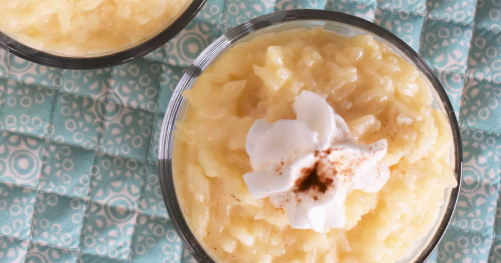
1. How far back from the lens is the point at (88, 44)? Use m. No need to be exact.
0.19m
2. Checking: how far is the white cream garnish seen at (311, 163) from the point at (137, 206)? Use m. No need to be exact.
0.08m
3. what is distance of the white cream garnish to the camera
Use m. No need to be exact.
0.17m
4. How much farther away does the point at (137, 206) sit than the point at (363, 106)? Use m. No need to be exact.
0.05m
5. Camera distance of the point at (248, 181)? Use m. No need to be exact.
0.17m
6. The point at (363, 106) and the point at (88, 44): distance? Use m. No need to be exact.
0.09m
